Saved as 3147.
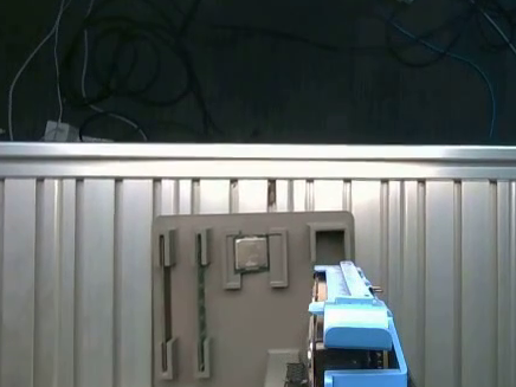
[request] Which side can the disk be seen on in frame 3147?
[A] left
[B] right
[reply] B
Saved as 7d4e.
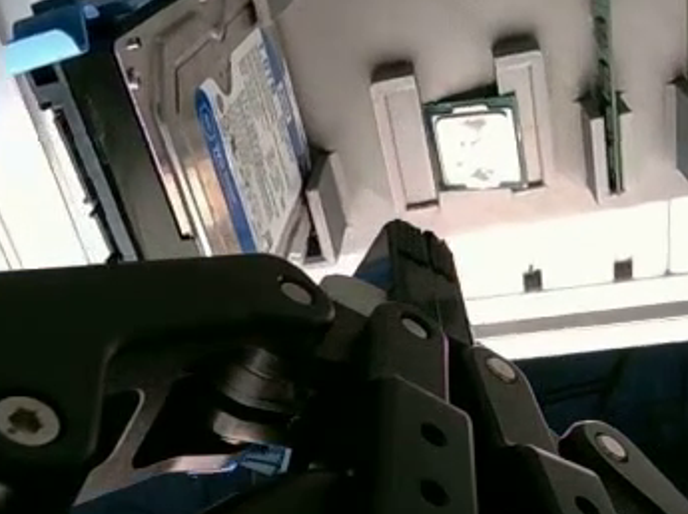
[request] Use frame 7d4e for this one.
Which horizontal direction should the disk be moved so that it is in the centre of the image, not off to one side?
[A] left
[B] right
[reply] B
